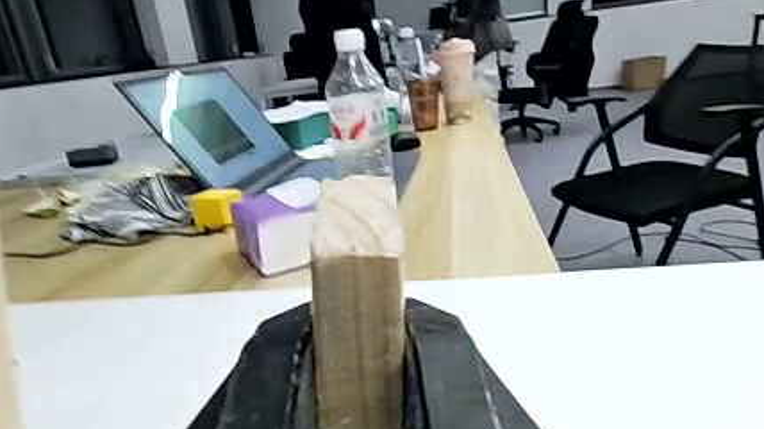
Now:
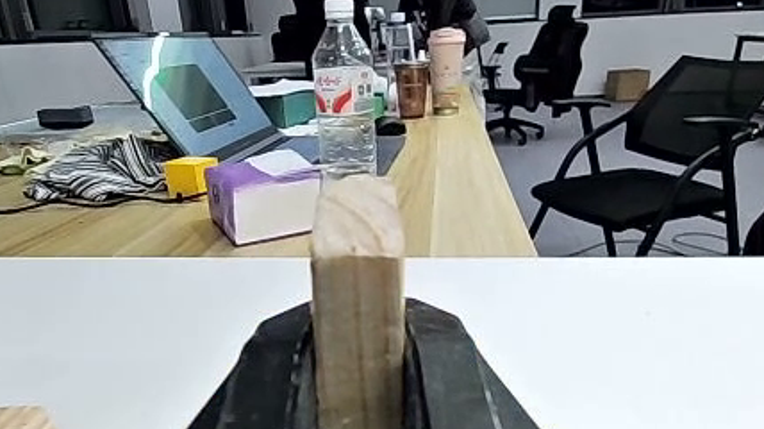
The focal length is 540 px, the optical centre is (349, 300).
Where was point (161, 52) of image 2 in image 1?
[178, 89]
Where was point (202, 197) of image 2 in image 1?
[228, 229]
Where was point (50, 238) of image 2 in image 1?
[90, 280]
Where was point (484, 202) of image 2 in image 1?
[502, 215]
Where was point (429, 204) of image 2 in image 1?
[448, 221]
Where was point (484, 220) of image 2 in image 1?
[503, 234]
